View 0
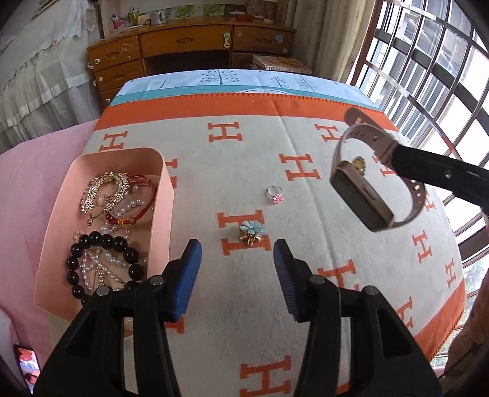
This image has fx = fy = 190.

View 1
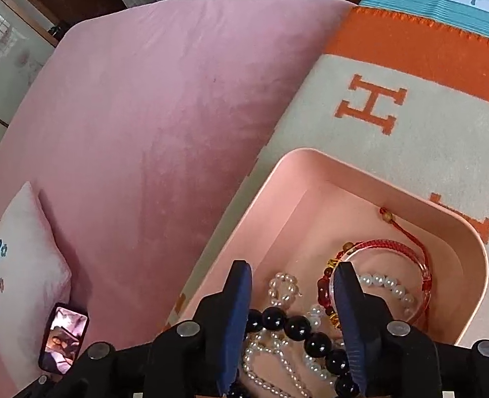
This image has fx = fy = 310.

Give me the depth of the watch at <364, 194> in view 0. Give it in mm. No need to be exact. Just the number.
89

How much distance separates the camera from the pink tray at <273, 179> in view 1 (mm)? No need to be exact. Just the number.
175

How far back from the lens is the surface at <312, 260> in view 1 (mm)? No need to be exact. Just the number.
183

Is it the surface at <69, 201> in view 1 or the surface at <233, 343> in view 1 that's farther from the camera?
surface at <69, 201> in view 1

